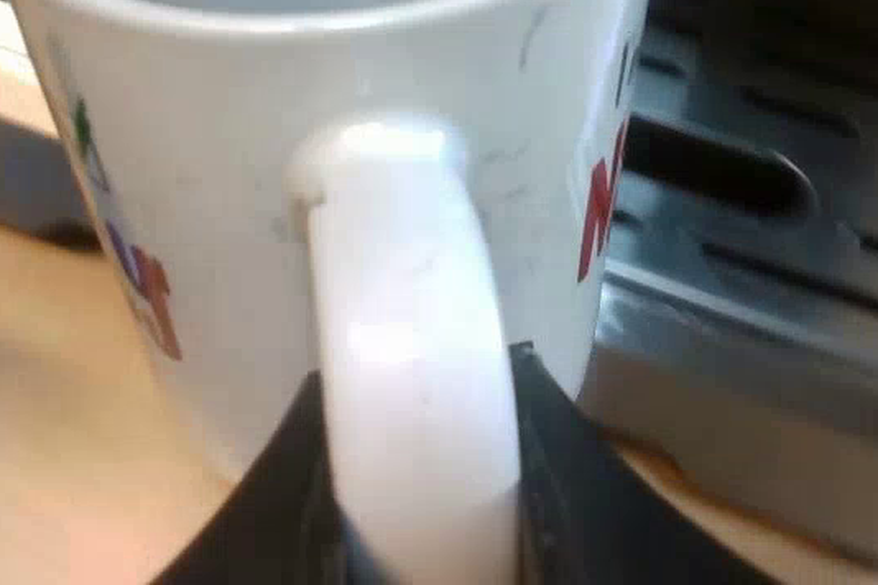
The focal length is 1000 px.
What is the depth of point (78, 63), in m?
0.113
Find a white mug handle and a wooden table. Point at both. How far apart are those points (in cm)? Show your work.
White mug handle: at (411, 355), depth: about 8.7 cm
Wooden table: at (9, 470), depth: about 23.4 cm
Difference across the image: about 10.3 cm
Depth difference = 23.4 - 8.7 = 14.7 cm
Total distance = sqrt(difference across the image^2 + depth difference^2) = sqrt(10.3^2 + 14.7^2) = 17.9 cm
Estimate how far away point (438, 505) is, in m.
0.083
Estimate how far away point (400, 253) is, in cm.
9.4
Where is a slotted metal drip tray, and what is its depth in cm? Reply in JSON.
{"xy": [748, 224], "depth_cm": 22.2}
